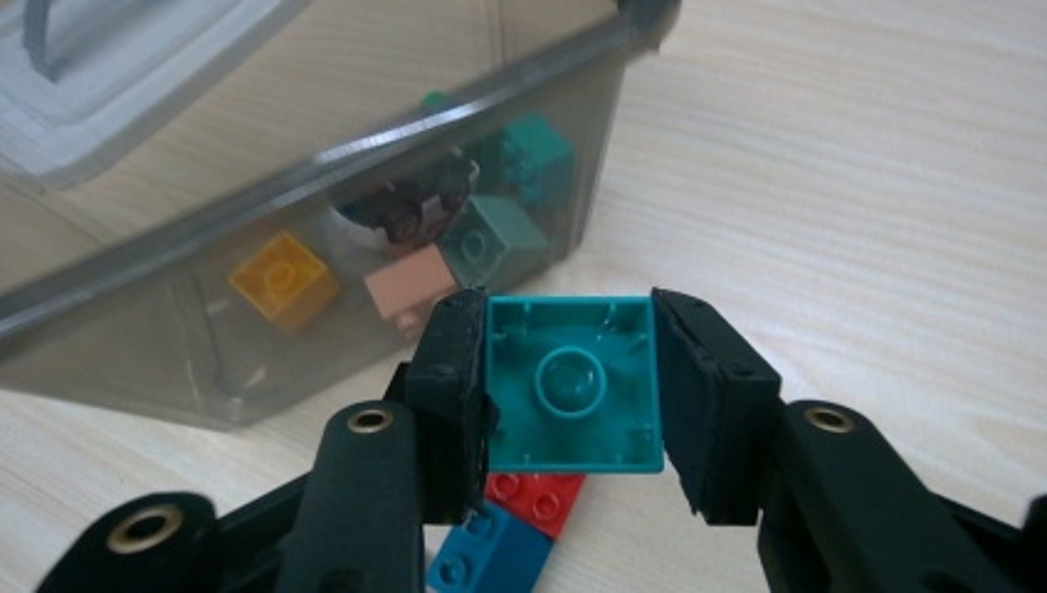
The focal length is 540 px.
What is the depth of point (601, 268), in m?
0.251
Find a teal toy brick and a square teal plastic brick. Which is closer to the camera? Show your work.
Teal toy brick: at (492, 243), depth ≈ 19.9 cm
Square teal plastic brick: at (571, 369), depth ≈ 9.6 cm
Depths: 9.6 < 19.9
Closer: square teal plastic brick
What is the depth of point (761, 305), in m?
0.236
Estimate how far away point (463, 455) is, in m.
0.075
